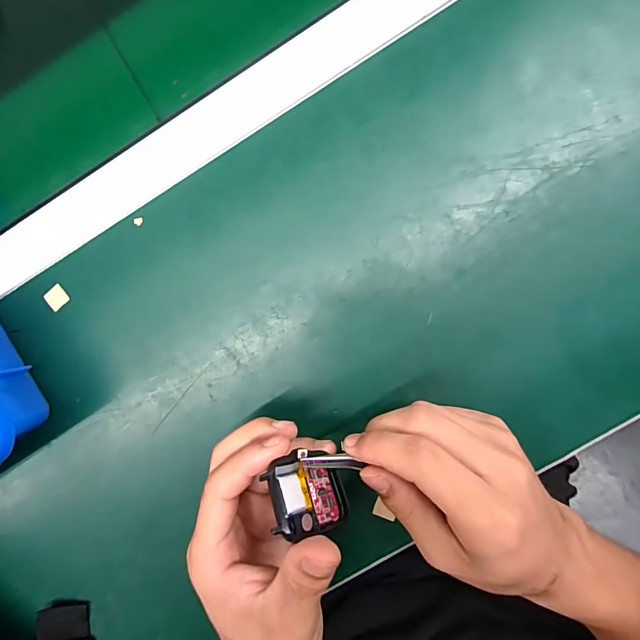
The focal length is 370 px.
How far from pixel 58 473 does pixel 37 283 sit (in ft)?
0.468

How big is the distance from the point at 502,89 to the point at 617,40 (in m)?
0.080

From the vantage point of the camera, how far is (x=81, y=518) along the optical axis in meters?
0.270

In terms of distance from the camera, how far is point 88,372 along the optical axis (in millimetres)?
265

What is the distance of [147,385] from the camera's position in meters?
0.266

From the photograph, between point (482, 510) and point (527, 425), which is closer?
point (482, 510)

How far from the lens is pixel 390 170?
252mm

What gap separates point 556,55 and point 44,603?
529 mm

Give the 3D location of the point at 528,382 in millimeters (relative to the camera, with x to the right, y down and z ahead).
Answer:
(138, 40, 262)

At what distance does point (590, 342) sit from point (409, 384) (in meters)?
0.122

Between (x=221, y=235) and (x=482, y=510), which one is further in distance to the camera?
(x=221, y=235)

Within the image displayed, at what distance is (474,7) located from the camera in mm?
248

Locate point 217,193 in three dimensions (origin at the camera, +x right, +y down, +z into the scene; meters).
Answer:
(-0.076, -0.093, 0.255)

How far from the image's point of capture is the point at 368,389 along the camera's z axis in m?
0.262

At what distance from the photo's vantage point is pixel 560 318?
261mm

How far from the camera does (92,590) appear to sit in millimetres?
271

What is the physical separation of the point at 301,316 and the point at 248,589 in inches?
6.11

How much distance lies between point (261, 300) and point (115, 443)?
151mm

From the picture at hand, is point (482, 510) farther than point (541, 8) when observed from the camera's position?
No

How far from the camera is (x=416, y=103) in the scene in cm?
25.0

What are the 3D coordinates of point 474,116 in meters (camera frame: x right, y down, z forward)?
(0.105, -0.141, 0.251)
